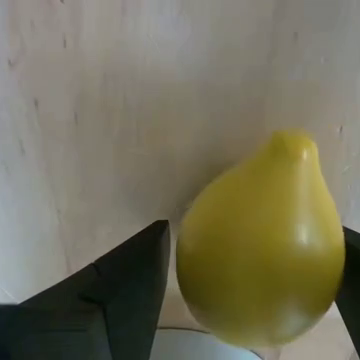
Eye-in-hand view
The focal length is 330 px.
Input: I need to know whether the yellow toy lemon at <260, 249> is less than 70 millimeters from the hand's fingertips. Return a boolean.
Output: true
